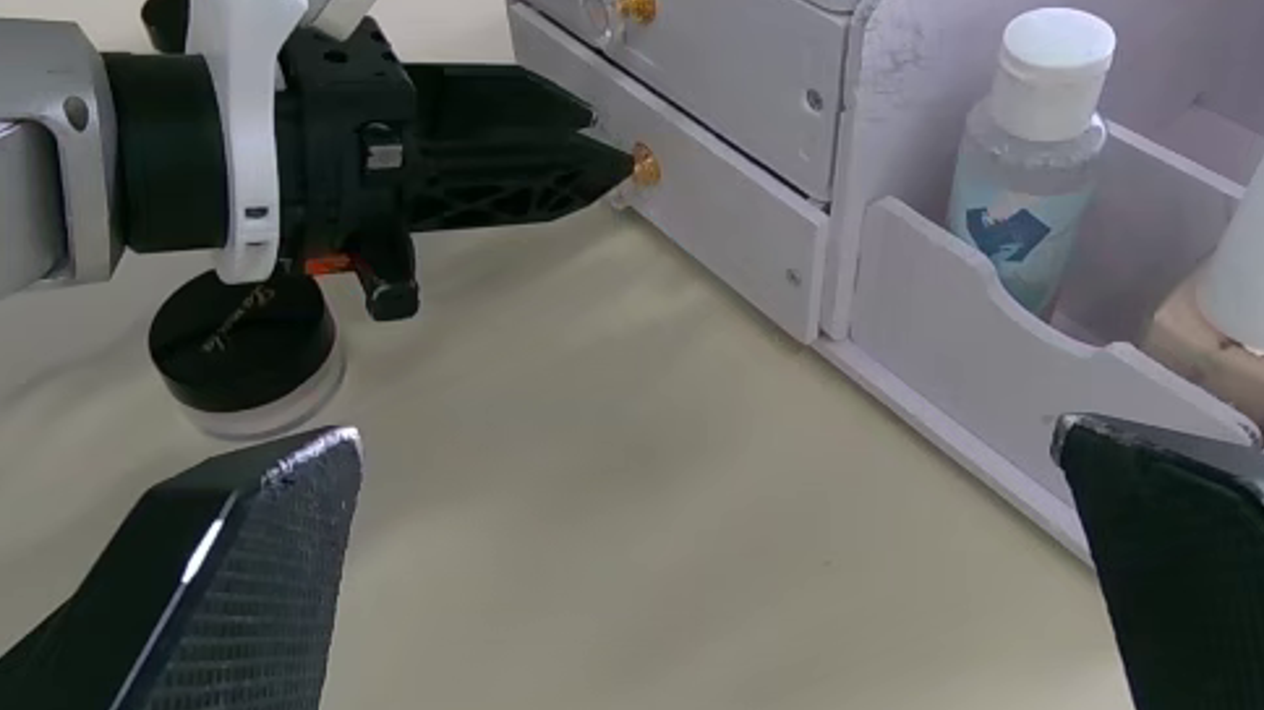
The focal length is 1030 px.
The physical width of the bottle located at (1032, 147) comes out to 3.0 cm.
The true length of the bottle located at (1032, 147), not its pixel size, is 6.1 cm.
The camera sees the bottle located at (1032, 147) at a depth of 22.1 cm.
